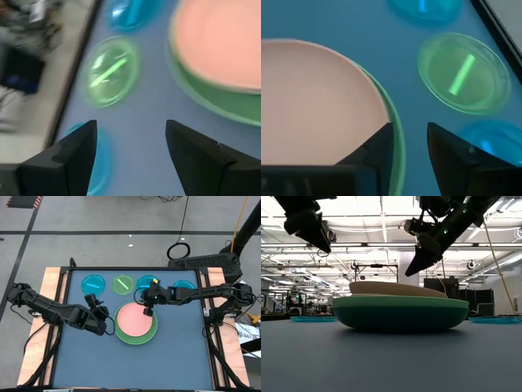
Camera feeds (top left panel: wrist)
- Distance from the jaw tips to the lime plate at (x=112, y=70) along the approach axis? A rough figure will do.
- 29 cm
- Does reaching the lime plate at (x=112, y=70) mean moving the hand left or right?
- Left
